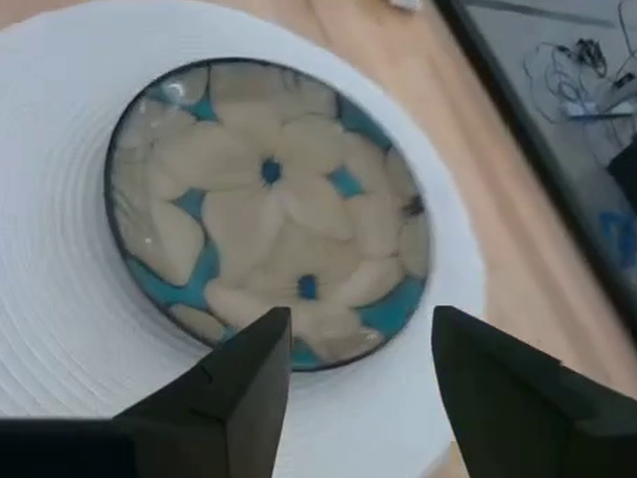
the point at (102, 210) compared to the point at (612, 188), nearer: point at (102, 210)
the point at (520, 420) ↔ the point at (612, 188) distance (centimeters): 257.2
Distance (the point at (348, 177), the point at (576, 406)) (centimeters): 28.4
